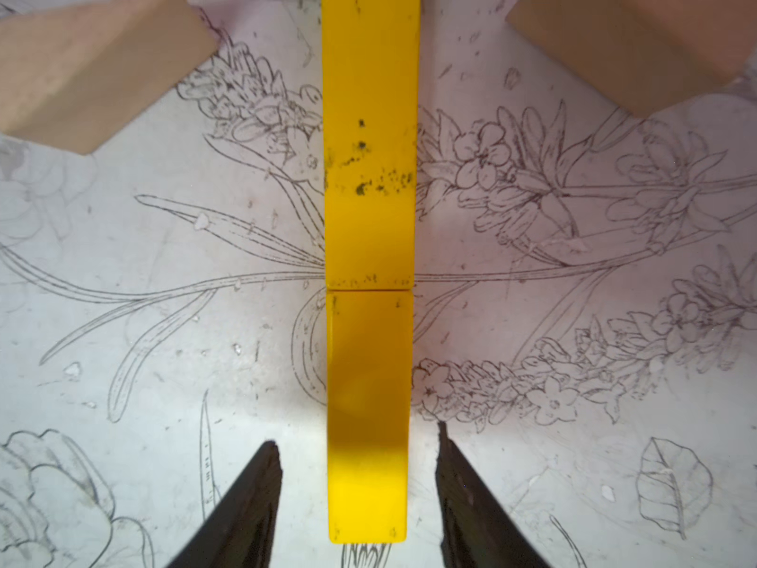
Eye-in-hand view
You point straight at the yellow wooden bar located at (x=369, y=28) after moving 0.2 cm to the right and 10.8 cm up.
Only counting the approach direction, the yellow wooden bar located at (x=369, y=28) is forward of the fingertip plane by 5.5 cm.
